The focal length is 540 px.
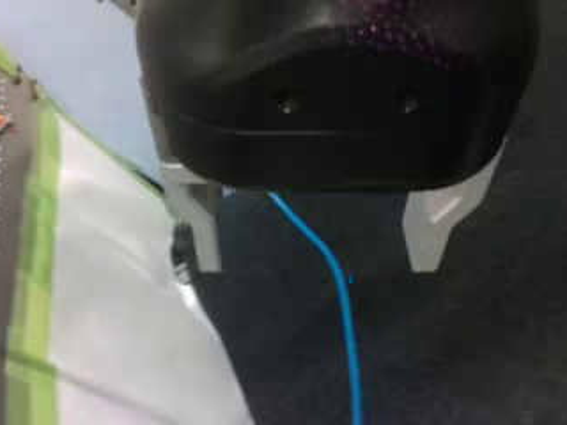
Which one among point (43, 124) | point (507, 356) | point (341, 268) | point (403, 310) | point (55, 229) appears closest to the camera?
point (55, 229)

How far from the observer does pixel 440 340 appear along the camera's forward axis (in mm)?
704

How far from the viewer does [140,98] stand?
0.991 m

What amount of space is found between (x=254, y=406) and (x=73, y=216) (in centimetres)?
37.1

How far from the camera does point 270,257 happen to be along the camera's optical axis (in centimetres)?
83.7

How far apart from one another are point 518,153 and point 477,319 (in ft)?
0.822

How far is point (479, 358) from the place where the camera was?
654mm

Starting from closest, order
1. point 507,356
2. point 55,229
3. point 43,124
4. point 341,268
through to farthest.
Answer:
point 55,229
point 507,356
point 43,124
point 341,268

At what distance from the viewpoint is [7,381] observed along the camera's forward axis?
406mm

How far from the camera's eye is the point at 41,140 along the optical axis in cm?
67.1

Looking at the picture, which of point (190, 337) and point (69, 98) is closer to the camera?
point (190, 337)

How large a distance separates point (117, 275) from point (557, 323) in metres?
0.520

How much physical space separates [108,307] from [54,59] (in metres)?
0.439

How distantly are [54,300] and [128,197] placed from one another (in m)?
0.322

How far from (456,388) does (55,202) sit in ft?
1.719

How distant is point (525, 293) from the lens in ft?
2.155

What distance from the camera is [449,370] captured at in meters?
0.674

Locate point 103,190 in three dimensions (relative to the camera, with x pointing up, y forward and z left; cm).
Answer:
(3.1, 75.2, 25.1)

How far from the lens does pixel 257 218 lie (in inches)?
34.35

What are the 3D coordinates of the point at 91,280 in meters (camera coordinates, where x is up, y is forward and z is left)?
(-0.077, 0.601, 0.216)

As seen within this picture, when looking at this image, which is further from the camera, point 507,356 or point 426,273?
point 426,273

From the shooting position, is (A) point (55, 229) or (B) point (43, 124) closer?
(A) point (55, 229)

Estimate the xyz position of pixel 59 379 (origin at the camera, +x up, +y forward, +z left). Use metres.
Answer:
(-0.143, 0.456, 0.192)
